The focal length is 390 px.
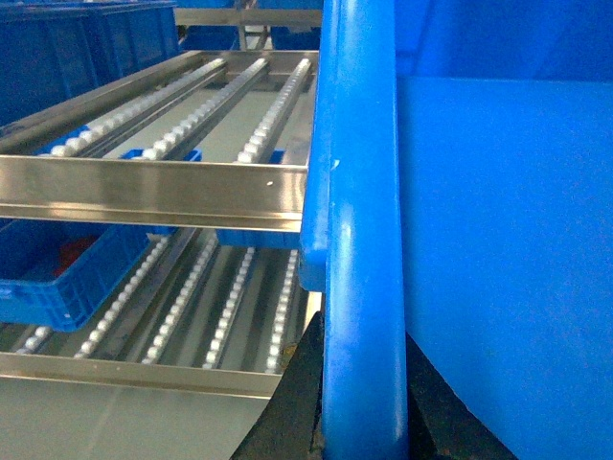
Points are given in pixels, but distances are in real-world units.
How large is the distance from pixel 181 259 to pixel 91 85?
0.586 m

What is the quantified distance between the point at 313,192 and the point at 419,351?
4.3 centimetres

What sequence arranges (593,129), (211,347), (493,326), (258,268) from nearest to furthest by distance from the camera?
1. (493,326)
2. (593,129)
3. (211,347)
4. (258,268)

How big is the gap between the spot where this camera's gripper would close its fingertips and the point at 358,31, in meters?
0.080

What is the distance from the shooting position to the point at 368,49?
0.102 m

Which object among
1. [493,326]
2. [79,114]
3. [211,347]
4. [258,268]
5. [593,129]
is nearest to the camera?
[493,326]

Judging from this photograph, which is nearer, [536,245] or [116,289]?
[536,245]

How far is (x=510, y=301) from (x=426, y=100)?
0.152 m

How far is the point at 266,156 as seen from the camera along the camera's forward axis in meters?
0.640

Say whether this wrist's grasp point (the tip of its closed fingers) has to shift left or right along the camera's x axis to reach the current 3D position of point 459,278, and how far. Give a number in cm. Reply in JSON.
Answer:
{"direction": "right", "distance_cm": 7.7}

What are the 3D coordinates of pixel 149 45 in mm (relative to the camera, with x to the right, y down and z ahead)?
(-485, -568, 1124)

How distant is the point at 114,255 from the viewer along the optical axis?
3.741 ft

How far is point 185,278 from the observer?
1.217 meters

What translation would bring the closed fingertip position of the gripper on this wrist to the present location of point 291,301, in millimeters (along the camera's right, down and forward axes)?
(-79, 160, 1031)

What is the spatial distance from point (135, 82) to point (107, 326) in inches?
25.47

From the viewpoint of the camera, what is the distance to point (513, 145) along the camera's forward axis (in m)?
0.272

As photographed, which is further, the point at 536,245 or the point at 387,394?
the point at 536,245

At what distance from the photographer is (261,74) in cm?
122.1

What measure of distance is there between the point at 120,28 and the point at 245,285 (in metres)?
0.768

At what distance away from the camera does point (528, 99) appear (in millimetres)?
285

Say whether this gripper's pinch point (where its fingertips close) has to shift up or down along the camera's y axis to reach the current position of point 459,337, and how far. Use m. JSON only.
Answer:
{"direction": "down", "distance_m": 0.032}

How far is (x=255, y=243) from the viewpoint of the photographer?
4.256ft

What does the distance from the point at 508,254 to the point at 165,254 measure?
1237 mm

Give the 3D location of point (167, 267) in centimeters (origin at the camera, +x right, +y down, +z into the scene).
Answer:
(-47.4, 9.2, 123.2)

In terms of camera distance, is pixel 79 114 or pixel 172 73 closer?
pixel 79 114

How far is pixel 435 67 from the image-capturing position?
0.919 ft

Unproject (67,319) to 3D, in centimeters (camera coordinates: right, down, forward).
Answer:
(-64.3, 21.0, 99.5)
